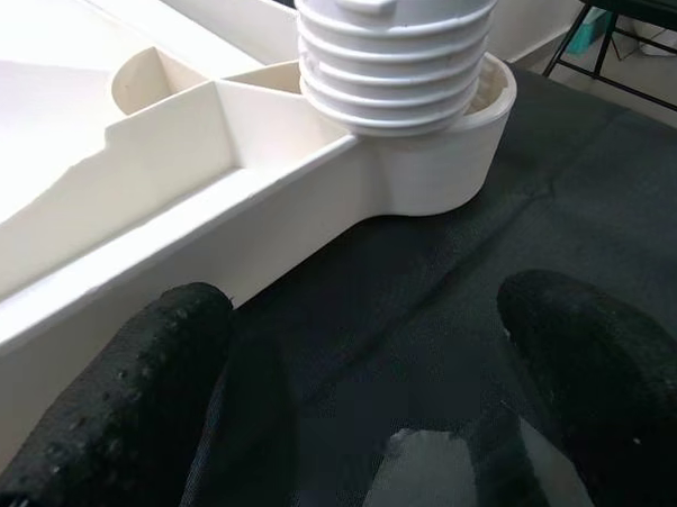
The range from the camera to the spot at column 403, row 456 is 9.9 centimetres.
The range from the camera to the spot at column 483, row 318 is 12.2 centimetres.
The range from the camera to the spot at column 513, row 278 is 9.9 centimetres.
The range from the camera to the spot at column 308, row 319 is 12.4 centimetres.
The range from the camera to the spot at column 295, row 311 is 12.6 centimetres.
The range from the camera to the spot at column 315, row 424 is 10.5 centimetres.
